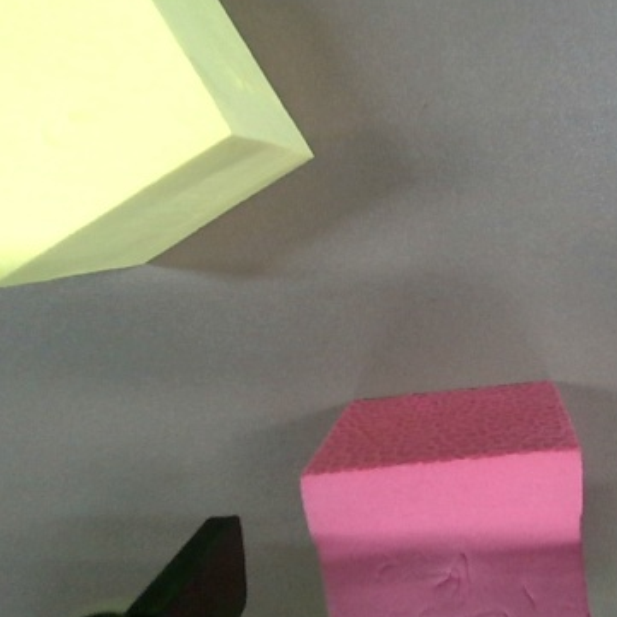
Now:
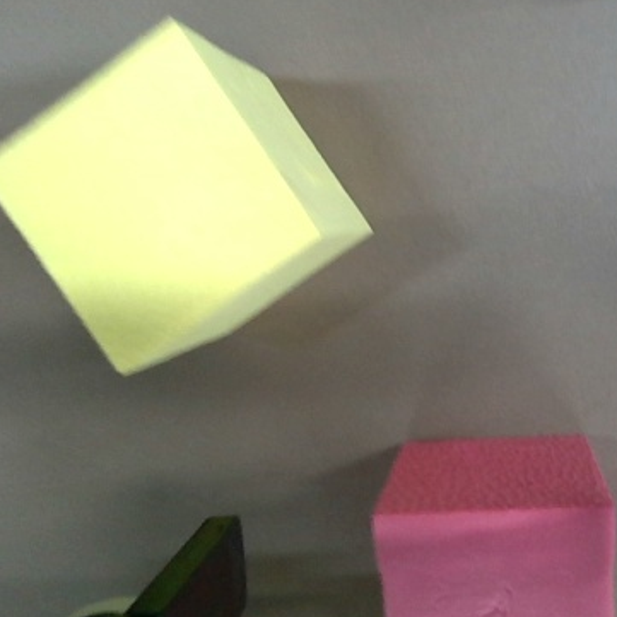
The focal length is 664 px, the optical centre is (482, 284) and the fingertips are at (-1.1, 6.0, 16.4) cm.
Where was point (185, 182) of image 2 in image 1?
[70, 60]
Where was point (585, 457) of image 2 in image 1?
[550, 402]
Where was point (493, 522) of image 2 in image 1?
[442, 476]
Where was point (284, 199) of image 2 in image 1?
[189, 87]
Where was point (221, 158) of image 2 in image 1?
[115, 32]
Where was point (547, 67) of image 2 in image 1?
out of view
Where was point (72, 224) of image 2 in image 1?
out of view
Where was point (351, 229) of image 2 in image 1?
[279, 142]
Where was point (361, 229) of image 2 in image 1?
[296, 147]
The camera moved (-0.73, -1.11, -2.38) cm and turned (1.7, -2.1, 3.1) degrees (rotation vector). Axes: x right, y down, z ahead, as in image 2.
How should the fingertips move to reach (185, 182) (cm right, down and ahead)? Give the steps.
In image 1: (70, 60)
Lens distortion: small
Without the rotation = (70, 60) rotated by (-1.7, 2.1, -3.1) degrees = (96, 107)
Parallax in x = 96 - 185 = -89 px
Pixels from centre = 96 - 482 = -386 px
Depth = (focal length * move right - pixels from centre * move ahead) / parallax = (664 * (-0.73) - (-386) * (-2.38)) / (-89) = (-484.72 - 918.68) / (-89) = -1403.4 / (-89) = 15.8 cm
Right of the camera = (x - centre x) * depth / focal length = (185 - 482) * 15.8 / 664 = -7.1 cm
Down from the camera = (y - centre y) * depth / focal length = (182 - 284) * 15.8 / 664 = -2.4 cm
From the fingertips = (right, down, depth) - fingertips = (-7.1, -2.4, 15.8) - (-1.1, 6.0, 16.4) = (-6.0, -8.4, -0.6) cm
Would closing now pinch that exact spot? no
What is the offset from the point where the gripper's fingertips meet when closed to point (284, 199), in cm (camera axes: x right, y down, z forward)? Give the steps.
In image 1: (189, 87)
Lens distortion: small
Without the rotation = (189, 87) rotated by (-1.7, 2.1, -3.1) degrees = (210, 126)
Parallax in x = 210 - 284 = -74 px
Pixels from centre = 210 - 482 = -272 px
Depth = (focal length * move right - pixels from centre * move ahead) / parallax = (664 * (-0.73) - (-272) * (-2.38)) / (-74) = (-484.72 - 647.36) / (-74) = -1132.08 / (-74) = 15.3 cm
Right of the camera = (x - centre x) * depth / focal length = (284 - 482) * 15.3 / 664 = -4.6 cm
Down from the camera = (y - centre y) * depth / focal length = (199 - 284) * 15.3 / 664 = -2.0 cm
From the fingertips = (right, down, depth) - fingertips = (-4.6, -2.0, 15.3) - (-1.1, 6.0, 16.4) = (-3.5, -8.0, -1.1) cm
Would closing now pinch that exact spot? no
